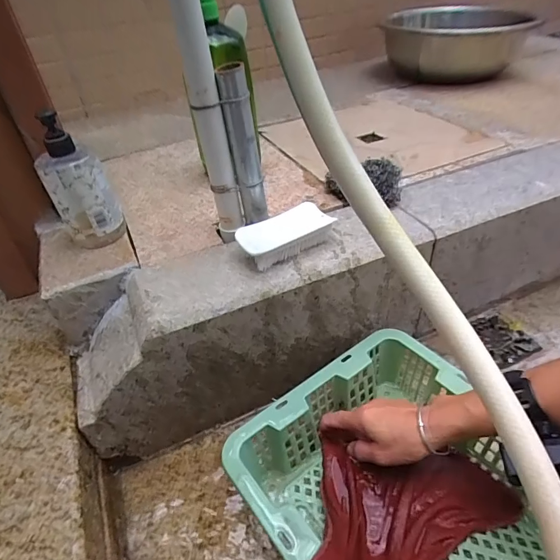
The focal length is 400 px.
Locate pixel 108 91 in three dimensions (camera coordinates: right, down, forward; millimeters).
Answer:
(-402, -445, 934)

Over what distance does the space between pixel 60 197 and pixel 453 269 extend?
520mm

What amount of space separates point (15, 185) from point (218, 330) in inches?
14.11

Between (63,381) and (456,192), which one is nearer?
(63,381)

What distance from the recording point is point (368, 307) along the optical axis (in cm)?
53.3

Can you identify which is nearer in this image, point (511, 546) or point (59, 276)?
point (511, 546)

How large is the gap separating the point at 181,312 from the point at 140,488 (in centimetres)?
24.3

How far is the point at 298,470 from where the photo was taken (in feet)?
1.609

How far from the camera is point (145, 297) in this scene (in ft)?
1.461

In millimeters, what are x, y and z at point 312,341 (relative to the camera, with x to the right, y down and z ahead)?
(42, 81, 524)

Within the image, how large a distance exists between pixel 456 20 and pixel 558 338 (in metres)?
0.986

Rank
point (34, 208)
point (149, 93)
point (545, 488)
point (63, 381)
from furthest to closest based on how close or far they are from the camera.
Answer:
point (149, 93) → point (34, 208) → point (63, 381) → point (545, 488)

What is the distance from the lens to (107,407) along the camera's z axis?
1.435 feet

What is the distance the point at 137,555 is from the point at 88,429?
0.146 m

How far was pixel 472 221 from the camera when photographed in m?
0.522

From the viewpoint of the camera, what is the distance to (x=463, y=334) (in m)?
0.222

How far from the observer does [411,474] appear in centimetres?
47.0

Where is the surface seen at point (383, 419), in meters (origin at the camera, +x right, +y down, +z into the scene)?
(0.115, 0.154, 0.439)

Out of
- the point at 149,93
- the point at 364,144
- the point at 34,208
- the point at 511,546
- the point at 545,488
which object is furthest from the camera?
the point at 149,93

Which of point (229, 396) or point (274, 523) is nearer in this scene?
point (274, 523)

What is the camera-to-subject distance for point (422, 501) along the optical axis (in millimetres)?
449

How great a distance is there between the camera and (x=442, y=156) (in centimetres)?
65.8

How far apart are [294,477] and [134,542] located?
0.192m
